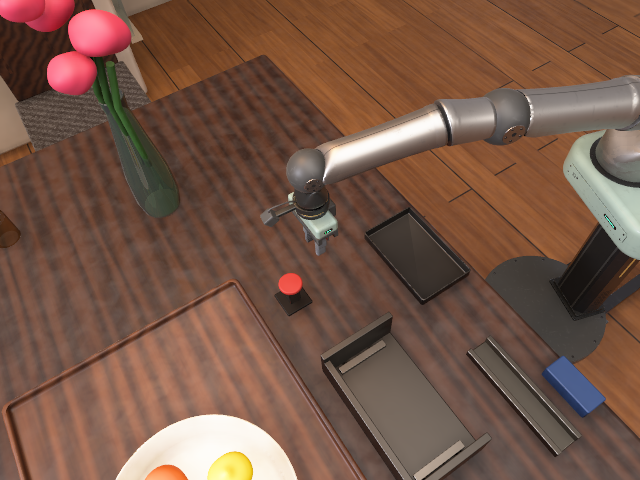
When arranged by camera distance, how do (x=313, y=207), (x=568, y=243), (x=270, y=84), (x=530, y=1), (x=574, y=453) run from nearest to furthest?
(x=313, y=207), (x=574, y=453), (x=270, y=84), (x=568, y=243), (x=530, y=1)

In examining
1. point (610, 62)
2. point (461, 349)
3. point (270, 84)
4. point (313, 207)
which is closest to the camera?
point (313, 207)

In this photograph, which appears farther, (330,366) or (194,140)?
(194,140)

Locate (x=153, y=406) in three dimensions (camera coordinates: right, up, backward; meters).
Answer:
(-0.361, -0.361, -1.114)

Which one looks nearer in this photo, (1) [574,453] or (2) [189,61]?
(1) [574,453]

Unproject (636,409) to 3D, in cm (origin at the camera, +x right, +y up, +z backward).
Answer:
(111.1, -59.5, -180.4)

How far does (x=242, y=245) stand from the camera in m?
1.355

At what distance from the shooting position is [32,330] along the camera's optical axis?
124.4 centimetres

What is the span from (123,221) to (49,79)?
0.529 meters

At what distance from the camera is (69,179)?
59.75 inches

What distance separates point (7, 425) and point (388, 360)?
32.55 inches

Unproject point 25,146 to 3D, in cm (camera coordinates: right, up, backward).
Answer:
(-154.6, 49.1, -269.8)

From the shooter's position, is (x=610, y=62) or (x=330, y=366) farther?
(x=610, y=62)

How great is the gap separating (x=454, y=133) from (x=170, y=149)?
38.80 inches

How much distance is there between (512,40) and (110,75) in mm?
2657

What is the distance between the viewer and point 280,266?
1313mm

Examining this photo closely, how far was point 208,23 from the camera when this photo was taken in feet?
10.653

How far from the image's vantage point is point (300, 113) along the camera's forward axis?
5.348 ft

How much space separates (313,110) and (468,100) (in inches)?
32.27

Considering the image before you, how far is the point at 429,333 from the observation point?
119.1 centimetres

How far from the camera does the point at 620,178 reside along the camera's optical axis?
1.124 m

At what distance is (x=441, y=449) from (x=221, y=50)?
2.704m

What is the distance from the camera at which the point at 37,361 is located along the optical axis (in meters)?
1.198
